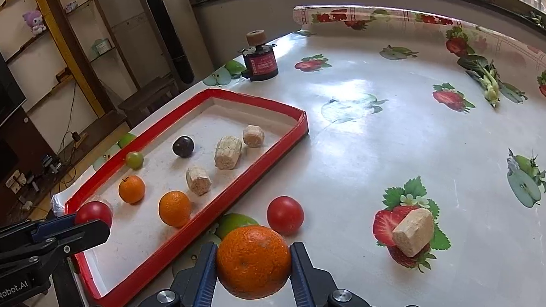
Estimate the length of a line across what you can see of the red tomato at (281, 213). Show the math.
True size ≈ 3.1 cm
Edges: (268, 205), (300, 225)
Size in the image = √((300 - 268)² + (225 - 205)²) = 38 px
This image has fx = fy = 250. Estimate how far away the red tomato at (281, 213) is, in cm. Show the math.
Depth = focal length × true size / size in the image = 250 × 3.1 / 38 = 20.4 cm
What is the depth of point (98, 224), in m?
0.156
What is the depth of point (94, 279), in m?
0.215
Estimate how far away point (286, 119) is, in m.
0.312
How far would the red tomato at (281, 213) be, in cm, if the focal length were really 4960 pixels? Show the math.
Depth = focal length × true size / size in the image = 4960 × 3.1 / 38 = 404.6 cm
